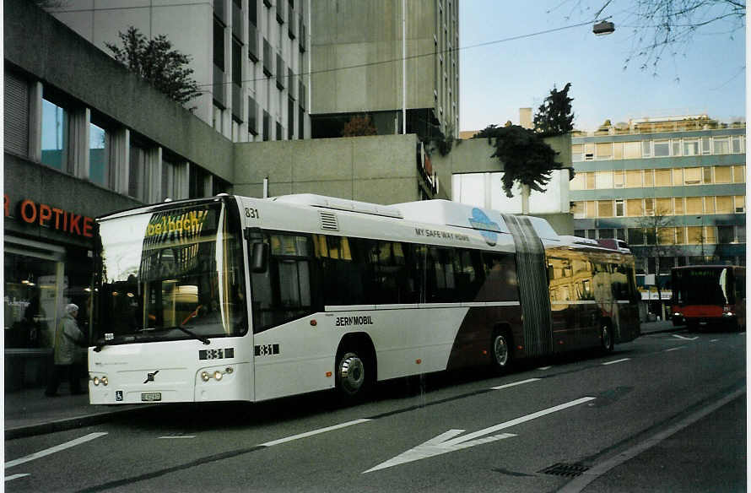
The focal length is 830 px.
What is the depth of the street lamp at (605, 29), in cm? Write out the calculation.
Opposite edges: (591, 29), (615, 26)
Physical span ≈ 28.1 cm
Span in the image = sqrt((615 - 591)^2 + (29 - 26)^2) = 24 px
Distance from the camera = focal length * physical span / span in the image = 830 * 28.1 / 24 = 971.8 cm
